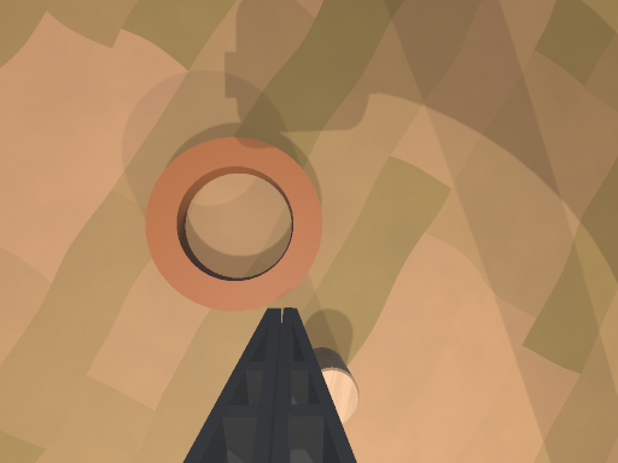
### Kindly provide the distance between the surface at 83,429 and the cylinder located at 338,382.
Straight line: 17.9 centimeters.

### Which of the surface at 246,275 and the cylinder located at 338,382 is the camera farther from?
The surface at 246,275 lies farther out.

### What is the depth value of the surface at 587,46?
Roughly 29.6 centimeters.

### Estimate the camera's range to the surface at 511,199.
About 28.5 centimeters.

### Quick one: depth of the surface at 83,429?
It's roughly 24.8 centimeters from the lens.

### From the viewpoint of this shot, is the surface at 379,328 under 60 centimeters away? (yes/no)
yes

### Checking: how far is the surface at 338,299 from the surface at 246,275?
Somewhere around 7.0 centimeters.

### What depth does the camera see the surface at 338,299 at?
Around 26.9 centimeters.

